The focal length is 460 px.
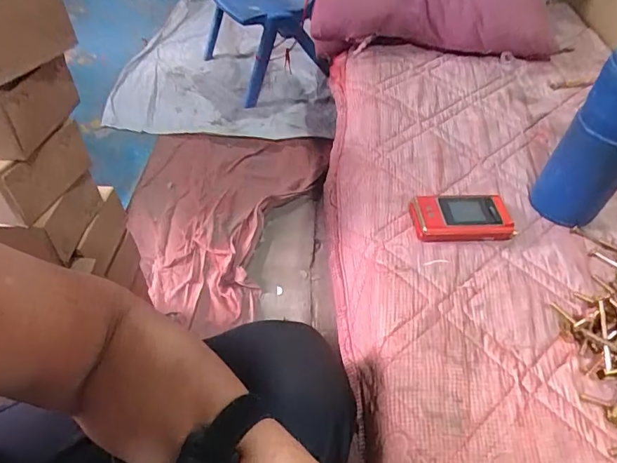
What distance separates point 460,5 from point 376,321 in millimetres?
581

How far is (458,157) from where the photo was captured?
22.82 inches

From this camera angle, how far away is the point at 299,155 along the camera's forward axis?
1.225m

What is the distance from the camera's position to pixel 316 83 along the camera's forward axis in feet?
4.517

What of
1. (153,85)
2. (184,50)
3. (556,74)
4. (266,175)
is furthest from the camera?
(184,50)

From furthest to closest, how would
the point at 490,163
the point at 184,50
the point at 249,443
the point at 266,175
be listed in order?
the point at 184,50 → the point at 266,175 → the point at 490,163 → the point at 249,443

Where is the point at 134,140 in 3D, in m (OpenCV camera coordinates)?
(-0.455, -0.238, 1.204)

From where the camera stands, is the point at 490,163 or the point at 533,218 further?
the point at 490,163

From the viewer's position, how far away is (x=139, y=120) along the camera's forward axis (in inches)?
51.67

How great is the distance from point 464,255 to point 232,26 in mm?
1180

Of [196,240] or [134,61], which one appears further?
[134,61]

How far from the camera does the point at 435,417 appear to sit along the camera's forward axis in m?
0.367

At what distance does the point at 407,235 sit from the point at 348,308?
10.1 cm

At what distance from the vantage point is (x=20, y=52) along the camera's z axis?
448mm

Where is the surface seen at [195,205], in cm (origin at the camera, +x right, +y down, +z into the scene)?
(-26.9, -6.3, 110.1)

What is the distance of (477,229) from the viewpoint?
1.603 ft

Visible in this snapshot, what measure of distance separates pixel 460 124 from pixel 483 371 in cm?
36.3

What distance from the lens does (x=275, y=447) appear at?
11.01 inches

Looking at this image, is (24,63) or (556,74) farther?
(556,74)

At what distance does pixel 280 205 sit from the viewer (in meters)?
1.121

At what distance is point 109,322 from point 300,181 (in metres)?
0.878

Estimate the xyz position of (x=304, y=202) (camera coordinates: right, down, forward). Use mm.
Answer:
(-10, -71, 1118)

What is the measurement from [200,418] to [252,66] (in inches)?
50.58
